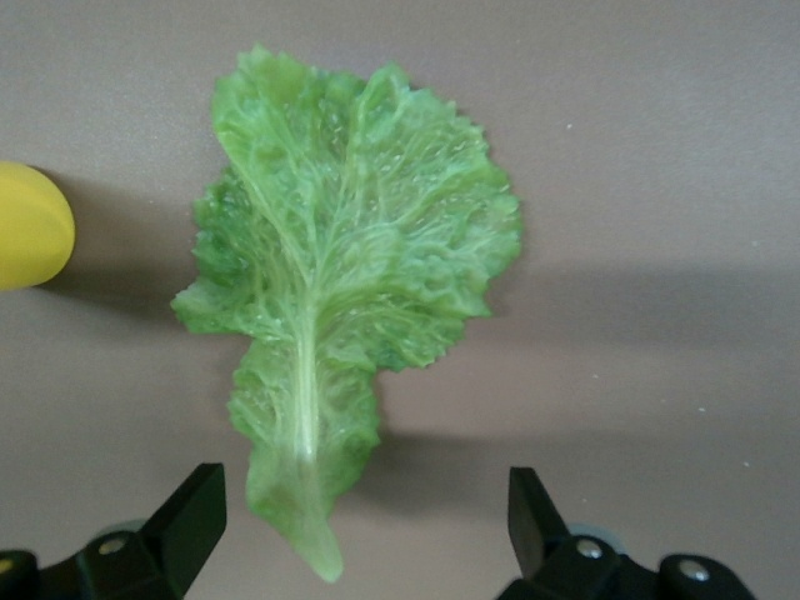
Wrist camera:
Input: gripper to the leaf located at (344, 288) move?? left right up down fwd back
Answer in a sentence.
Output: The move that takes the tool tip to the leaf located at (344, 288), in its own frame, is 0.009 m left, 0.064 m up and 0.007 m forward.
